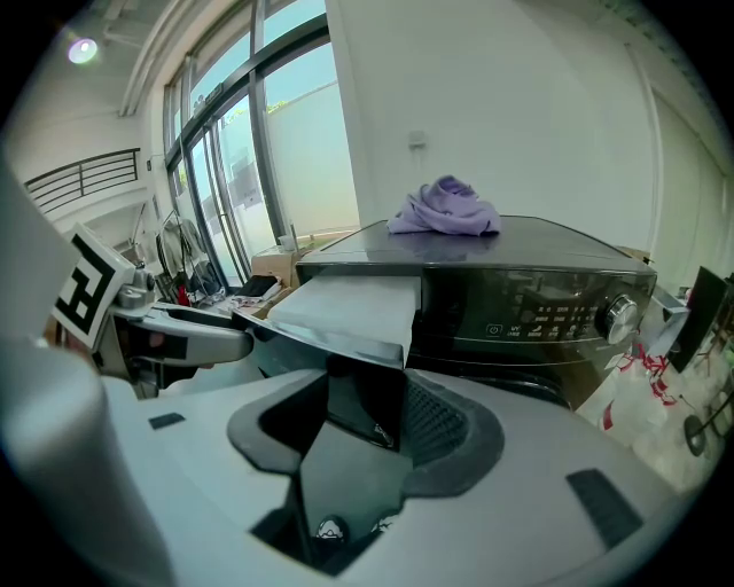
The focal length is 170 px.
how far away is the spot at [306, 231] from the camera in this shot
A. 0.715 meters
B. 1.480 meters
B

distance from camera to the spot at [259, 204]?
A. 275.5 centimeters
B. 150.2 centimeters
B

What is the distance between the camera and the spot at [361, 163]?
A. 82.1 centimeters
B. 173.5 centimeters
A

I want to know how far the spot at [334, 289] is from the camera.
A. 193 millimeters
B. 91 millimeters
A

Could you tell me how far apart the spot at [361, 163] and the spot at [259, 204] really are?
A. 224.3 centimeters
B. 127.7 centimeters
B

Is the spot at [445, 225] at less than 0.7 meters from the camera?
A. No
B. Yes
B

